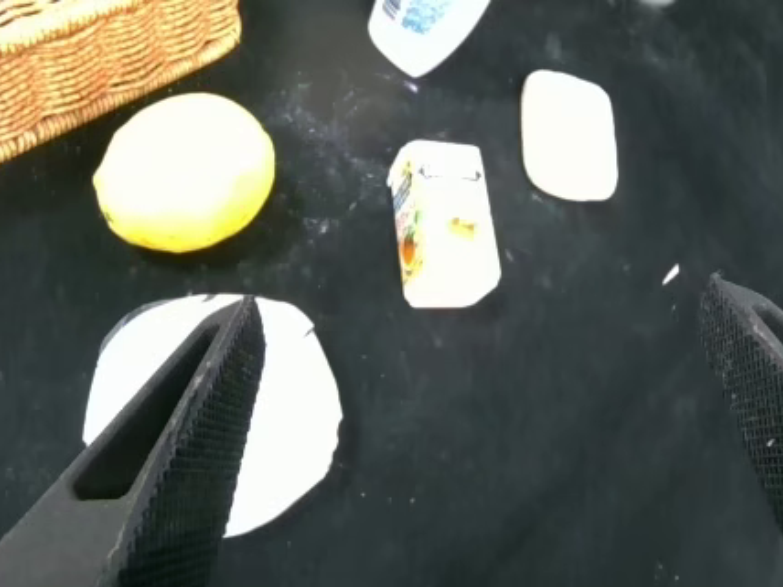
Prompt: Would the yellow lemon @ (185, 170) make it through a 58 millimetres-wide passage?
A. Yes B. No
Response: B

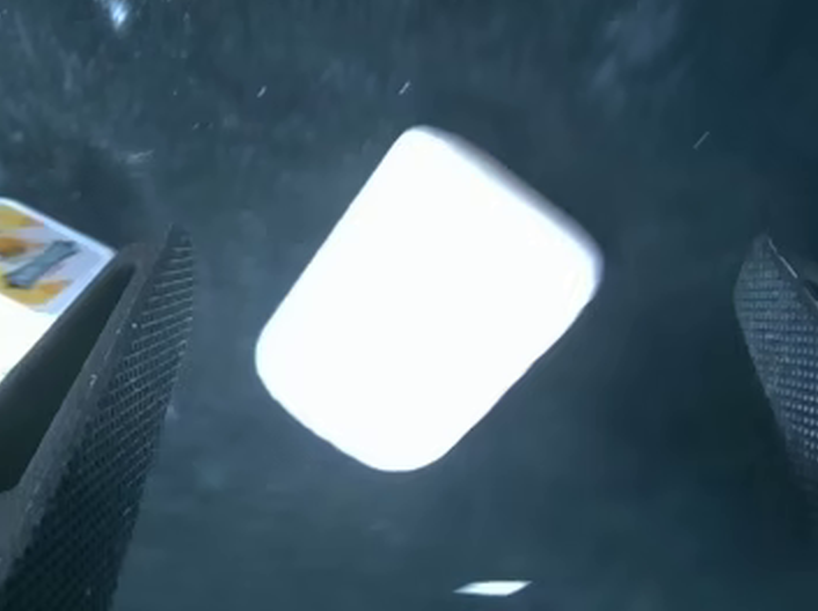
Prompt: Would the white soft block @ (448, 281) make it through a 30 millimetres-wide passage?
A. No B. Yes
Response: A

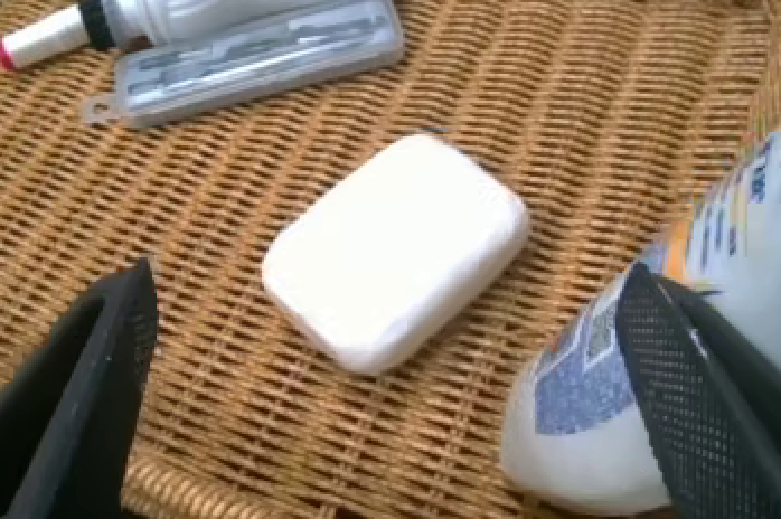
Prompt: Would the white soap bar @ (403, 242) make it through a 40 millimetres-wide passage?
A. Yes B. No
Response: B

